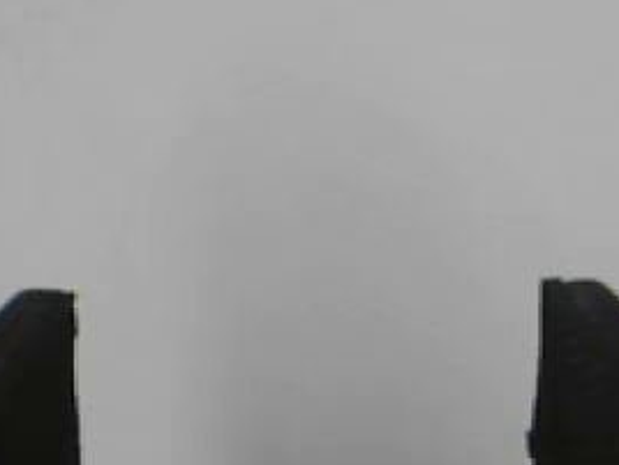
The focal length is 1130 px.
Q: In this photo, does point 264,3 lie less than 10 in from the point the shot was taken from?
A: Nope.
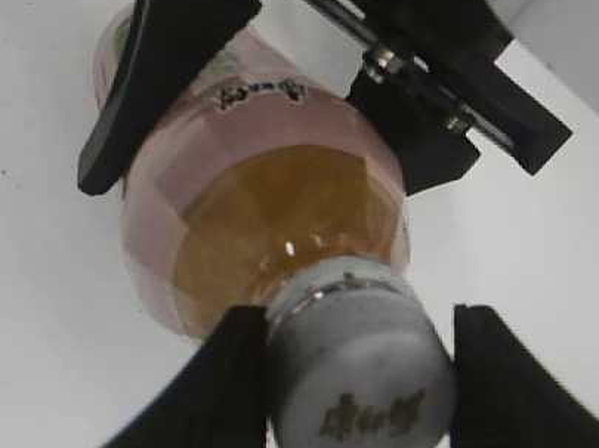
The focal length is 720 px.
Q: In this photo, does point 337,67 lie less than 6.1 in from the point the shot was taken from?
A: Nope.
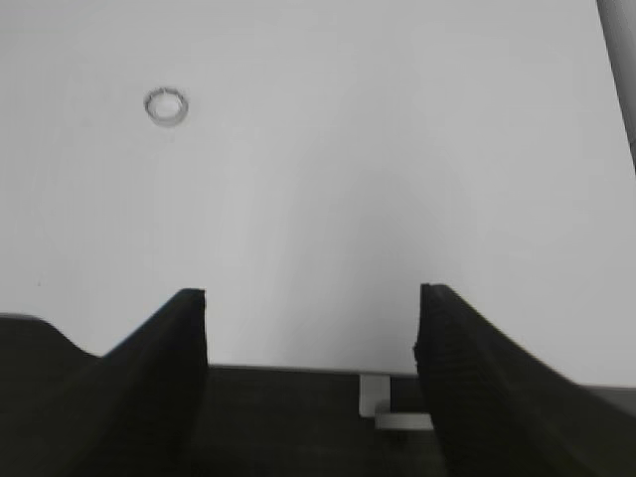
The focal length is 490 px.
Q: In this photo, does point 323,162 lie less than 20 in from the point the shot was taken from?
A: Yep.
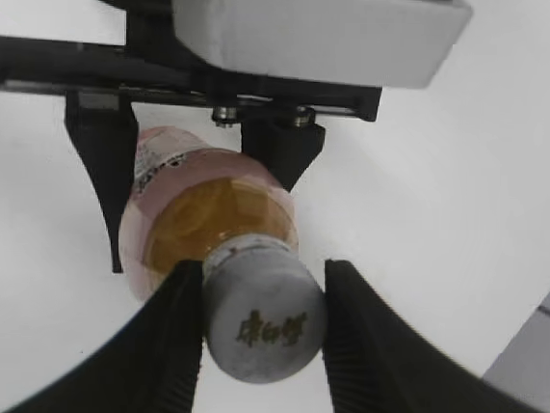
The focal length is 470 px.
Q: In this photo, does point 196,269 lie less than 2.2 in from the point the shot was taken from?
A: Nope.
